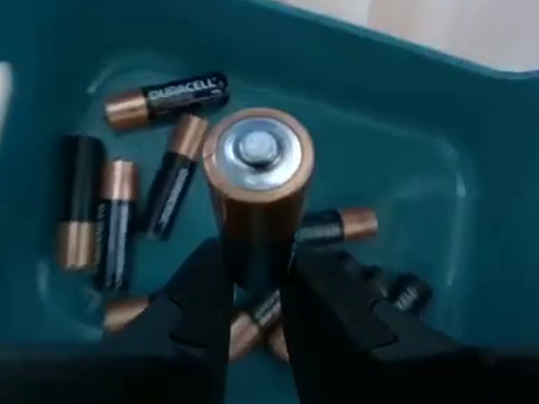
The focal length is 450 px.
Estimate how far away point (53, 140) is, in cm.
16.1
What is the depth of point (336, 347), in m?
0.066
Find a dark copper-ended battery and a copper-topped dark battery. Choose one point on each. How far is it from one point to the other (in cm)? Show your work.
Dark copper-ended battery: at (172, 178), depth ≈ 17.0 cm
Copper-topped dark battery: at (157, 102), depth ≈ 17.2 cm
Gap in the image plane ≈ 3.0 cm
Depth gap = 17.2 - 17.0 = 0.2 cm
Total distance = sqrt(gap in the image plane^2 + depth gap^2) = sqrt(3.0^2 + 0.2^2) = 3.0 cm
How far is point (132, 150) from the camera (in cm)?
17.9
